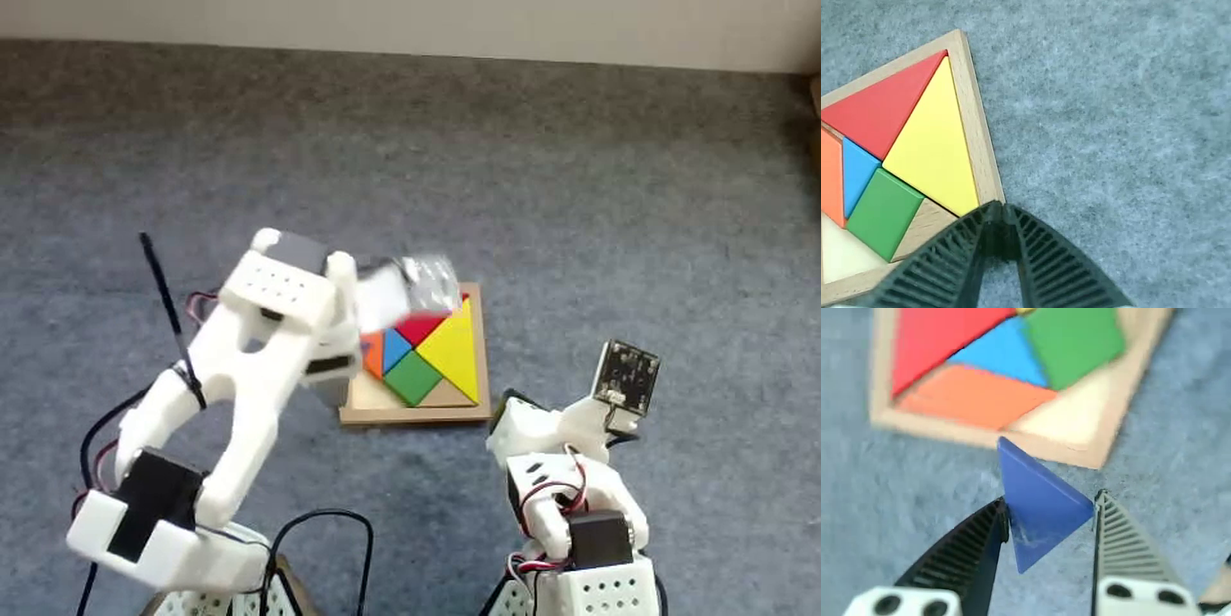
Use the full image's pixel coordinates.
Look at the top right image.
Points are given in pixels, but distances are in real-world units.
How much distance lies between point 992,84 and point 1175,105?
0.089 m

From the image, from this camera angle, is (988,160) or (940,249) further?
(988,160)

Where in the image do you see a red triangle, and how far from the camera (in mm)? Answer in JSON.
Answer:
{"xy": [886, 107], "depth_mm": 188}

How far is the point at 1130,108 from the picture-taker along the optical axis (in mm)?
152

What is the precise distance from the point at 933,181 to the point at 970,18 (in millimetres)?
97

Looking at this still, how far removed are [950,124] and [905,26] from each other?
8.5 cm

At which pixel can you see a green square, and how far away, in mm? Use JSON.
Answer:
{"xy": [886, 209], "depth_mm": 170}

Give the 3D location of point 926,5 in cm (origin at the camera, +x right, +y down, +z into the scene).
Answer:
(-6.1, -9.1, 21.2)

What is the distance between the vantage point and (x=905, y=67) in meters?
0.191

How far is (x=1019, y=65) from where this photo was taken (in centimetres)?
17.7

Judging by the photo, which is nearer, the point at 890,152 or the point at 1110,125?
the point at 1110,125

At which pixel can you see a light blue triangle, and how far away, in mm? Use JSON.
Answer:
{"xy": [858, 172], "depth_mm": 183}

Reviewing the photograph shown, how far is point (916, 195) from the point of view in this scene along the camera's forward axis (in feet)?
0.545

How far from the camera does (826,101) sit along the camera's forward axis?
0.680ft

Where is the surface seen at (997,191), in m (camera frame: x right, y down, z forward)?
(-0.013, 0.017, 0.155)

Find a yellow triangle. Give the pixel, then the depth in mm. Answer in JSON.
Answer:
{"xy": [932, 153], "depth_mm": 170}

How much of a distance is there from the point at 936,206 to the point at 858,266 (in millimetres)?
56

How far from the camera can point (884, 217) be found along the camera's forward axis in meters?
0.170

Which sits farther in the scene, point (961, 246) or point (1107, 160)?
point (1107, 160)

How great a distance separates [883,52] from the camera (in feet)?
0.702

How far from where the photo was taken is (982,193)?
15.6 cm
